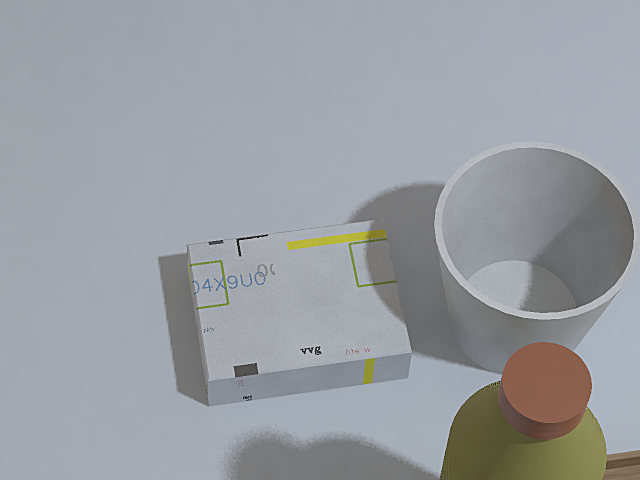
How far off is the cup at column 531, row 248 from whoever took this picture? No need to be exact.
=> 854 mm
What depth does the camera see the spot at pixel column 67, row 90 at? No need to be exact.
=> 907 mm
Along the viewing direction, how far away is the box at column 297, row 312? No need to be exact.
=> 820 mm
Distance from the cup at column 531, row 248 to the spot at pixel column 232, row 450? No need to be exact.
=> 162 mm
